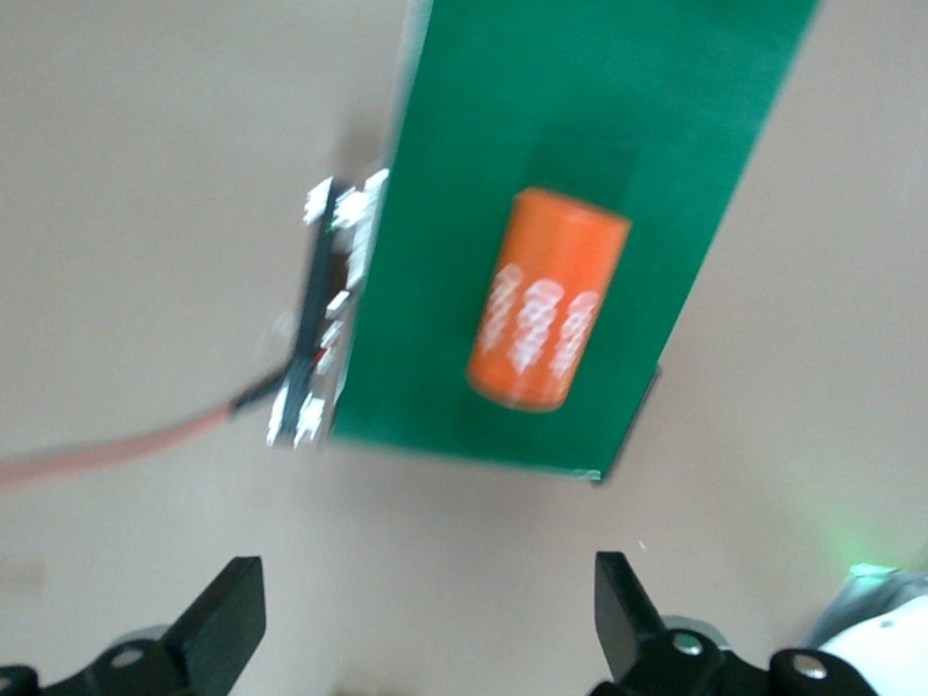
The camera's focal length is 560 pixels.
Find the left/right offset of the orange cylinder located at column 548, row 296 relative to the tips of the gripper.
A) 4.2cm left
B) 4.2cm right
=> B) 4.2cm right
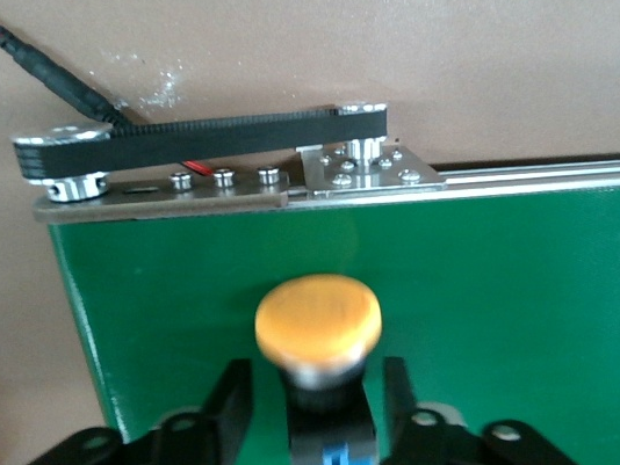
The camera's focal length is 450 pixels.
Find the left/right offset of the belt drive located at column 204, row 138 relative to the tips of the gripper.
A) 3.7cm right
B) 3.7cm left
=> B) 3.7cm left
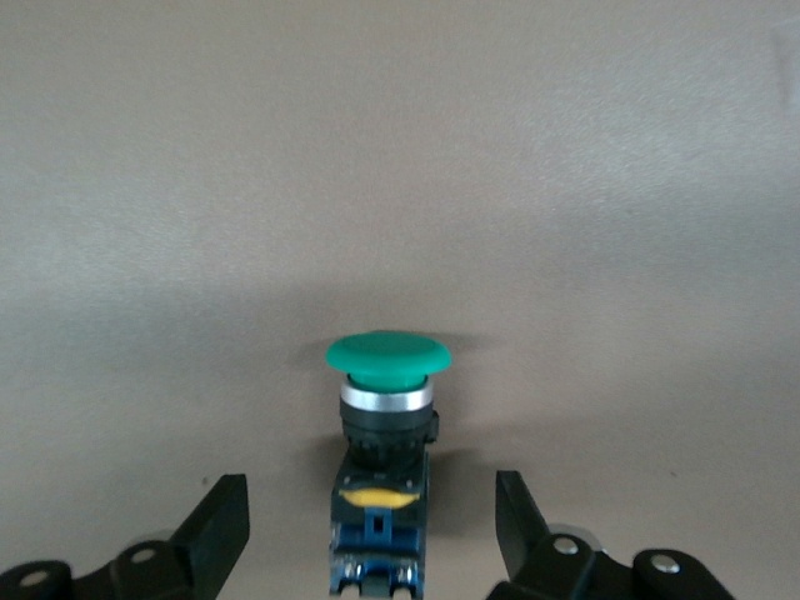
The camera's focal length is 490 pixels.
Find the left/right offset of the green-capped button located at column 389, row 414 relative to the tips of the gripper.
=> 0.6cm right.
